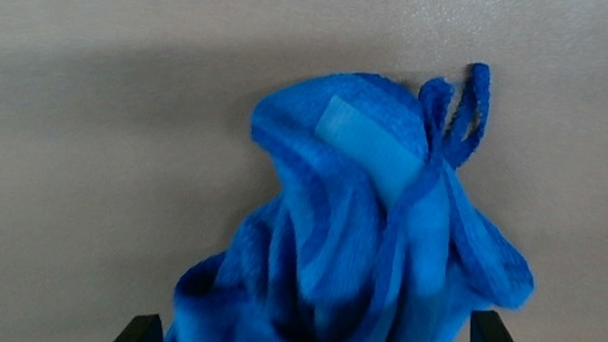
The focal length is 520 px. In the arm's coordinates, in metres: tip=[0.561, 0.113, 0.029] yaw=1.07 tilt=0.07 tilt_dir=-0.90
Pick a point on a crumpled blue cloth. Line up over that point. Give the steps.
Crumpled blue cloth: pixel (349, 279)
Where the gripper would land: (317, 322)
Gap right in the image ≈ 0.010 m
Gap up in the image ≈ 0.021 m
Image right, in the arm's axes = (cos(yaw), sin(yaw)) = (cos(1.07), sin(1.07)) = (0.480, 0.877)
Image up, in the arm's axes = (-sin(yaw), cos(yaw)) = (-0.877, 0.480)
Move = gap right · image right + gap up · image up = 0.010 · (0.480, 0.877) + 0.021 · (-0.877, 0.480) = (-0.014, 0.019) m
Goal = tip + move = (0.561, 0.113) + (-0.014, 0.019) = (0.547, 0.132) m
Length of the move = √((-0.014)² + 0.019²) = 0.024 m
Lined up before moving (within 0.02 m)? 0.024 ≥ 0.02, so no
